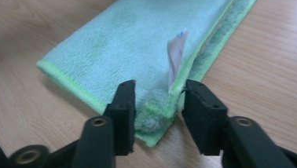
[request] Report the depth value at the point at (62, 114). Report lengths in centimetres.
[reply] It's about 13 cm away.
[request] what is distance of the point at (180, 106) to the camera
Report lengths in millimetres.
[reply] 100 mm from the camera.
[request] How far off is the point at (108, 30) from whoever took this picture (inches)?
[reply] The point at (108, 30) sits about 6 in away.
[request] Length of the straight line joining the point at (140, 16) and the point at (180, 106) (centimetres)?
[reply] They're about 12 cm apart.
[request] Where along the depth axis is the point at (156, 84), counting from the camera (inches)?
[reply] Estimated at 5 in.
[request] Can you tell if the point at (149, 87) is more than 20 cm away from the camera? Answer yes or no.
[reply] no
